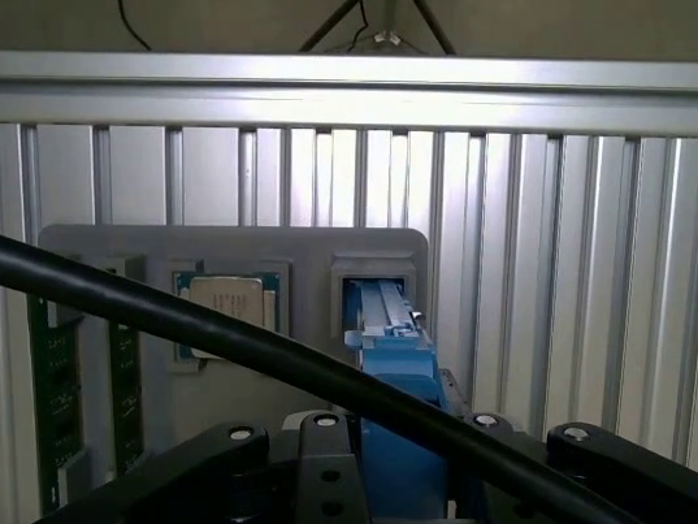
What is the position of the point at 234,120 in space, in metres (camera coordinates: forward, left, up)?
(0.268, 0.060, 0.075)

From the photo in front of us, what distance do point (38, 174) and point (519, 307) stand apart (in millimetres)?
270

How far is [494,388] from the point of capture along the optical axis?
0.280 metres

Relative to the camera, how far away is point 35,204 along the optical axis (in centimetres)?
27.8

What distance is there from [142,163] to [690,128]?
28.9 centimetres

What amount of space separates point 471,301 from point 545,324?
0.043m

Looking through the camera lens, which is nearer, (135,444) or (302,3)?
(135,444)

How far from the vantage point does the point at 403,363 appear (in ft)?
0.393

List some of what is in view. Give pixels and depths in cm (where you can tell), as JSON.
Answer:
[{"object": "black cable", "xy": [199, 328]}, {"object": "disk", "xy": [393, 379]}, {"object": "holder", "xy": [232, 246], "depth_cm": 26.6}, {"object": "chip", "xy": [228, 306]}]

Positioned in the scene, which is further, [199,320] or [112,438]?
[112,438]

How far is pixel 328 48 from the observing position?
1004mm

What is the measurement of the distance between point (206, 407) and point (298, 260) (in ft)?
0.316

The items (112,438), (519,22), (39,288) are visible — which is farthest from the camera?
(519,22)

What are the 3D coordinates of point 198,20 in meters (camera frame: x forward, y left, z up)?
(1.089, 0.324, 0.520)

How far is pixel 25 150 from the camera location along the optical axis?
0.275m

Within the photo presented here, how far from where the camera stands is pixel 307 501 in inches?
3.16

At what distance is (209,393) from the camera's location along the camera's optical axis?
27.9cm

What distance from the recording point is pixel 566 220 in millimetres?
269
